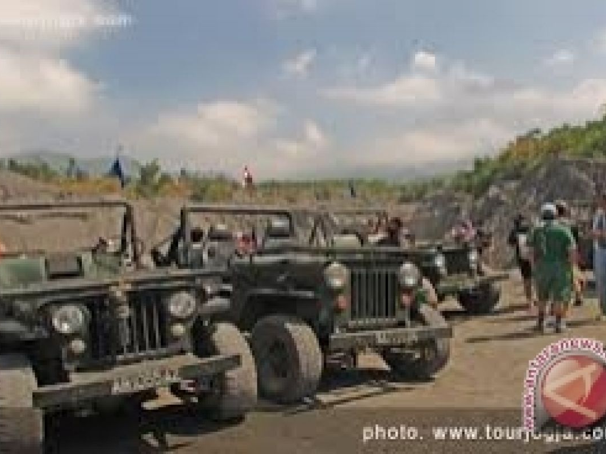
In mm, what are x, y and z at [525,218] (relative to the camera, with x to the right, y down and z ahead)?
(5252, -208, 23039)

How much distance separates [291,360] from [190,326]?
1421 millimetres

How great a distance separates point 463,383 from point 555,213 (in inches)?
155

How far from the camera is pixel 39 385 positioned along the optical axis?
271 inches

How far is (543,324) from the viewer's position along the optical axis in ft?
40.9

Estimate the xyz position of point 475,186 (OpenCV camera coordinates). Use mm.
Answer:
(6605, -1532, 37353)

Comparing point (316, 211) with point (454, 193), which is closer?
point (316, 211)

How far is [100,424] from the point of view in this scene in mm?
8193

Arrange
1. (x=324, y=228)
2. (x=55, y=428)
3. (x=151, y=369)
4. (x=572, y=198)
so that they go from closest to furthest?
(x=151, y=369), (x=55, y=428), (x=324, y=228), (x=572, y=198)

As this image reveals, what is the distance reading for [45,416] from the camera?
7688 mm

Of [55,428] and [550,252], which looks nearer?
[55,428]

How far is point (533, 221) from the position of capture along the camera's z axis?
18.2m

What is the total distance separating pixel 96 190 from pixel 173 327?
3725cm

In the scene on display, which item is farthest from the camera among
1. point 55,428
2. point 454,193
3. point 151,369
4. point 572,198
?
point 454,193

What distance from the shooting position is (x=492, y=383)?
9.18 metres

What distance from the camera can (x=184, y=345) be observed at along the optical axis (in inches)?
288

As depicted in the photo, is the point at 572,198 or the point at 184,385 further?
the point at 572,198

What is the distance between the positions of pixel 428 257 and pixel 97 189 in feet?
118

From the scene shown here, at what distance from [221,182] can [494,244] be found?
31060 mm

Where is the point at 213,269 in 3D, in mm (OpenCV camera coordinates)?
(-694, 327, 7550)

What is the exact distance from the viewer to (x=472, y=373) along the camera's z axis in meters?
9.82

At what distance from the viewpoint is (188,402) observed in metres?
8.24

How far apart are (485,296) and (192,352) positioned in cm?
802
